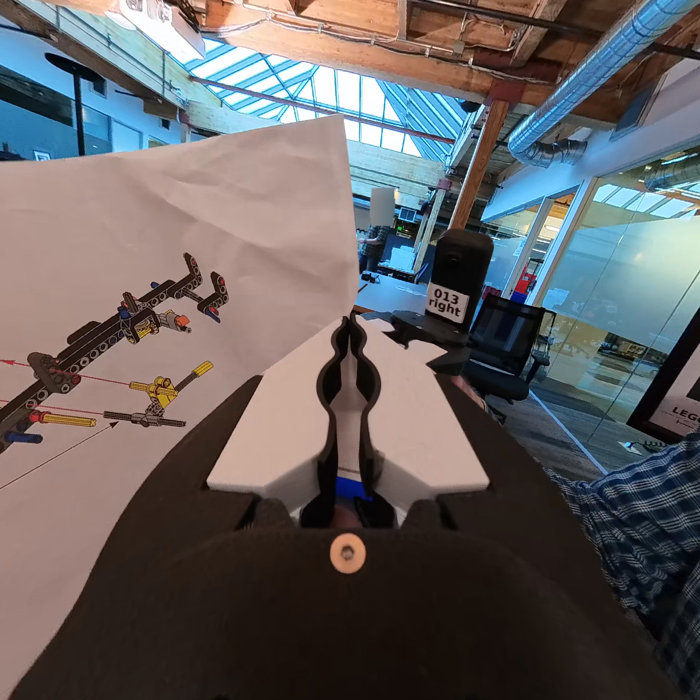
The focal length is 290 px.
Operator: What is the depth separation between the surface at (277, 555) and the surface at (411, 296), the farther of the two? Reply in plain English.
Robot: The distance from the camera to the surface at (411, 296) exceeds that to the surface at (277, 555) by 2.654 m.
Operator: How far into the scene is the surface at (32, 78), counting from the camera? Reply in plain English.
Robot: Measured from the camera, the surface at (32, 78) is 4.651 m away.
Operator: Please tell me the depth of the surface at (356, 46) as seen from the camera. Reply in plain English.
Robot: Along the camera's viewing axis, the surface at (356, 46) is 3.300 m out.
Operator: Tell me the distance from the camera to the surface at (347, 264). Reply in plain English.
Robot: The depth of the surface at (347, 264) is 0.145 m.
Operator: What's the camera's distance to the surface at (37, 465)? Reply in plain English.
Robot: The z-distance from the camera to the surface at (37, 465) is 0.116 m.
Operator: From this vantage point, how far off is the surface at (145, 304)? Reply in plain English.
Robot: The photo places the surface at (145, 304) at a depth of 0.153 m.
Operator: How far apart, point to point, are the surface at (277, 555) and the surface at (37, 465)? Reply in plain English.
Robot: The distance from the surface at (277, 555) to the surface at (37, 465) is 0.130 m.
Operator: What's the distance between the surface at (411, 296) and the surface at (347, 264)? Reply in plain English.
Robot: The distance of the surface at (411, 296) from the surface at (347, 264) is about 2.658 m.
